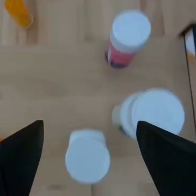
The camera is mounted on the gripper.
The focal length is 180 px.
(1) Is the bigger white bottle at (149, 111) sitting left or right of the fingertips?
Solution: Right, as far as I can tell.
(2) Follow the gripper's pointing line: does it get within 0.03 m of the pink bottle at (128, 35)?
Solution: no
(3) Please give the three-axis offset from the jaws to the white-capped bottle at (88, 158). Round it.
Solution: That's 0.00 m to the left, 0.04 m down and 0.03 m forward.
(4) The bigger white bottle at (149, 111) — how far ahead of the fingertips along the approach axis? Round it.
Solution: 0.04 m along the approach axis.
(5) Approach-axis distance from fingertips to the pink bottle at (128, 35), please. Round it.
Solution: Close to 0.09 m.
